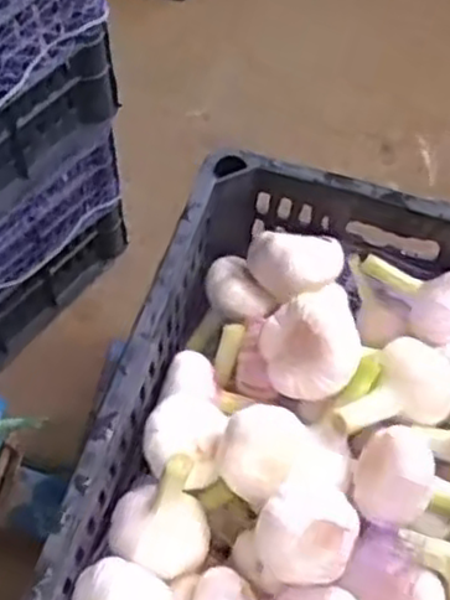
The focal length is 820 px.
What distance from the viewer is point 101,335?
952mm

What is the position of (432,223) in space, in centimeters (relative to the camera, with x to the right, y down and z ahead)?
(15.3, -5.7, 60.9)

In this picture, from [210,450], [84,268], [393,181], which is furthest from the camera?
[393,181]

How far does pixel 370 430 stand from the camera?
0.584m

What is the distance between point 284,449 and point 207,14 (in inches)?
33.49

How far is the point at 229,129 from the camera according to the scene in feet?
3.600

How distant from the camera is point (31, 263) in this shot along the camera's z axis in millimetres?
797

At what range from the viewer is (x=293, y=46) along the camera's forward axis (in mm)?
1149

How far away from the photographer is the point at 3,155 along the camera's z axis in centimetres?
67.5

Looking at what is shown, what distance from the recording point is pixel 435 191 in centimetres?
110.7

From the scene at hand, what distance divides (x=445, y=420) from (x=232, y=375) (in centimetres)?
15.5

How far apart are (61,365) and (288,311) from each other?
0.429 m

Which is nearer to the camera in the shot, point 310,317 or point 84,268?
point 310,317

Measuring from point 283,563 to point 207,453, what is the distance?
3.60 inches

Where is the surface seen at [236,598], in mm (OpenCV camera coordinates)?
(6, 178, 508)

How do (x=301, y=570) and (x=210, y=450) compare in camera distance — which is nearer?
(x=301, y=570)

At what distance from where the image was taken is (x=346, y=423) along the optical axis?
0.556 meters

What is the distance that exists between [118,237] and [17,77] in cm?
35.6

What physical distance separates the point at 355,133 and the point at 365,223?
0.506m

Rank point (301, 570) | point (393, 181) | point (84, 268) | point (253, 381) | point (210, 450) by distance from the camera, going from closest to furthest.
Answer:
point (301, 570) < point (210, 450) < point (253, 381) < point (84, 268) < point (393, 181)

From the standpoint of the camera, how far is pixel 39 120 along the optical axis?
26.27 inches

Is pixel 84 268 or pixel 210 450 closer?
pixel 210 450

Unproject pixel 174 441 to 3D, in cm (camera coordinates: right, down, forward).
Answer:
(-3.4, 9.3, 54.5)
